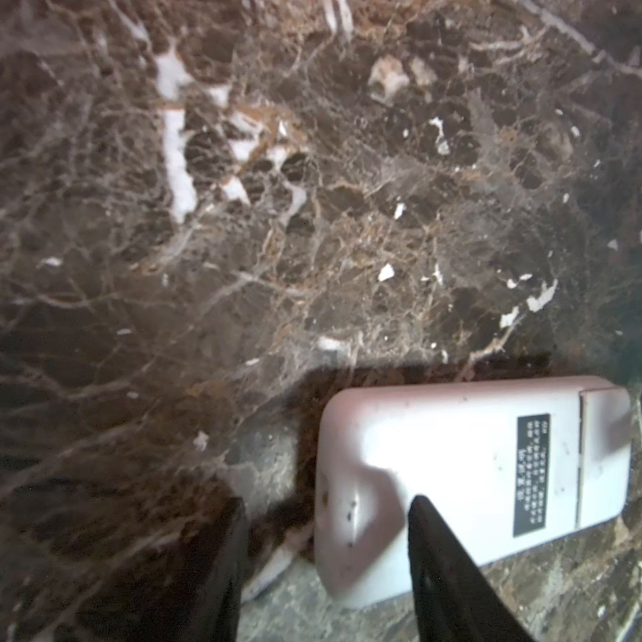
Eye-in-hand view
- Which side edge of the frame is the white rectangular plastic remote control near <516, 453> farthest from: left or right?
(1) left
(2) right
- (1)
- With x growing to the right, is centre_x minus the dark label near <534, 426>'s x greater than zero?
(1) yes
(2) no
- (2)
